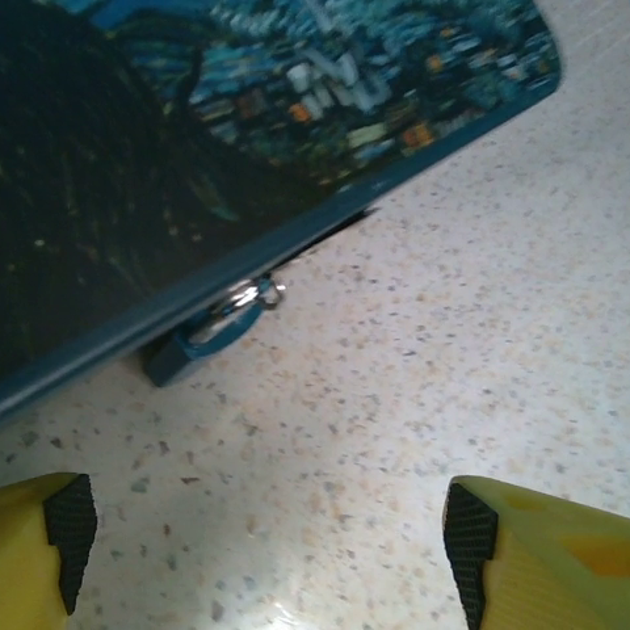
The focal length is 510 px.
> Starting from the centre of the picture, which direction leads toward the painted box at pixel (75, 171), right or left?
left
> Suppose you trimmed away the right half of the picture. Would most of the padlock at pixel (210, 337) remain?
yes
